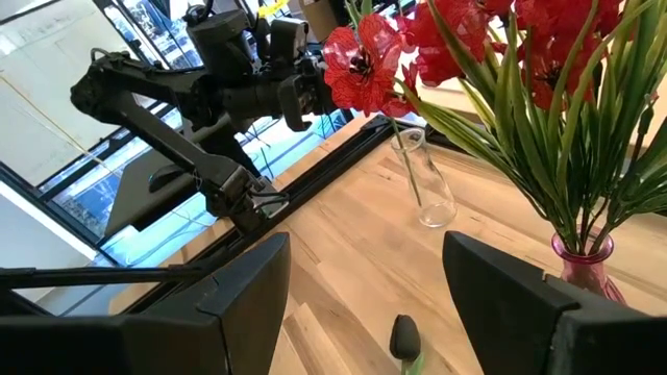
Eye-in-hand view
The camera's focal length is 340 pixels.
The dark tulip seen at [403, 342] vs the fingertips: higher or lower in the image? Lower.
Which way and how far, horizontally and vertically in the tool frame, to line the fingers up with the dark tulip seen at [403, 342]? 5.6 cm to the right, 22.0 cm down.
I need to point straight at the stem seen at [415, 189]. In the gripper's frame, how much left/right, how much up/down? 9.5 cm to the right, 11.4 cm down.
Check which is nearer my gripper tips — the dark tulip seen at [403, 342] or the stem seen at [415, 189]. The dark tulip.
